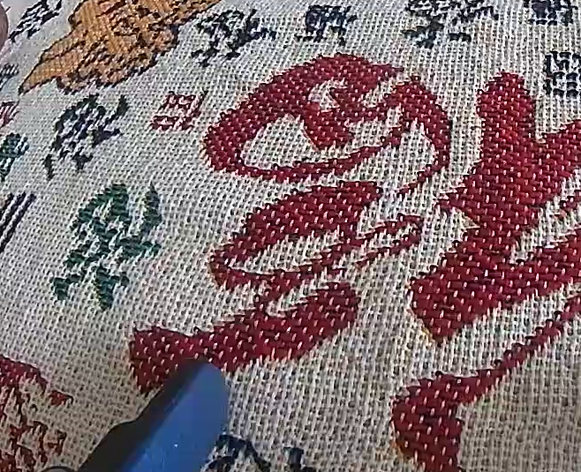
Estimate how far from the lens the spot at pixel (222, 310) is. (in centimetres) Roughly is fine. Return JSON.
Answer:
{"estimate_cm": 13}
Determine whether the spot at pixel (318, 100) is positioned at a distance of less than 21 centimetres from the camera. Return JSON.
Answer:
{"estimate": true}
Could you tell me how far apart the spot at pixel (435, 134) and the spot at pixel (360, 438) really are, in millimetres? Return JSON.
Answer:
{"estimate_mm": 84}
